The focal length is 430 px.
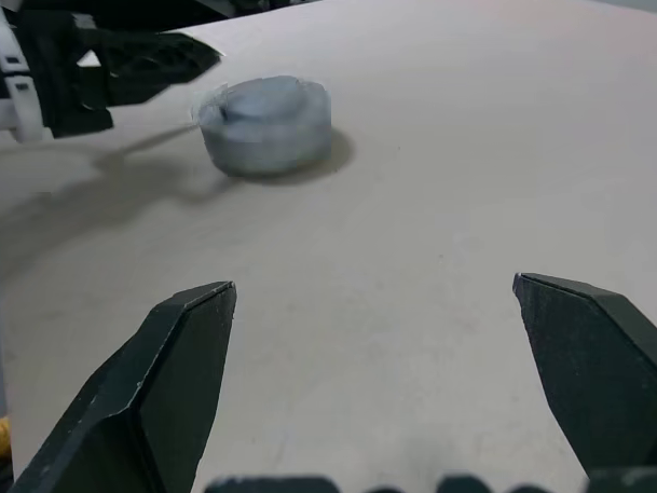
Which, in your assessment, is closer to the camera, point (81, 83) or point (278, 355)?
point (278, 355)

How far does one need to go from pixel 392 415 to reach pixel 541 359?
0.081m

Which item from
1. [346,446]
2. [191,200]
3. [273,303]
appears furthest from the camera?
[191,200]

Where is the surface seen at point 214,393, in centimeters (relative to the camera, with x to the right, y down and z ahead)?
(-2.3, 3.0, 8.5)

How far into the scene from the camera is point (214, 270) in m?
0.219

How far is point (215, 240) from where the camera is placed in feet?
0.775

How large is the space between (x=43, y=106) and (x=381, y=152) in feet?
0.682

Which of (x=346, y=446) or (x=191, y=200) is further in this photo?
(x=191, y=200)

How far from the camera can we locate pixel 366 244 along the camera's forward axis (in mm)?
229

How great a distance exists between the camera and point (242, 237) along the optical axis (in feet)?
0.776

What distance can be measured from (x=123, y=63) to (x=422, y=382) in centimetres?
24.3

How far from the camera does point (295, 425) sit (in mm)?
156

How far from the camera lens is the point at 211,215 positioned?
0.253 m

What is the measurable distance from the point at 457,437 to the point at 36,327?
0.633 feet

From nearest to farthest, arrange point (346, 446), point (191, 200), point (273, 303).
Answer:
point (346, 446)
point (273, 303)
point (191, 200)

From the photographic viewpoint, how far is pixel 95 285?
0.704ft

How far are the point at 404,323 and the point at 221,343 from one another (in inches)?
4.50

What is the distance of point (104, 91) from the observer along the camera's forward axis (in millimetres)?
252

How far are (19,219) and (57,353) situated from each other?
0.119 meters

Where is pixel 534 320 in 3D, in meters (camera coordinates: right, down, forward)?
(0.046, 0.017, 0.093)

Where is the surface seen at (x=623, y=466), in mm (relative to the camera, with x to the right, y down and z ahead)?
(47, 35, 67)

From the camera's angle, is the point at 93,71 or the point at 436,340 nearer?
the point at 436,340

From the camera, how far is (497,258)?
21.7cm
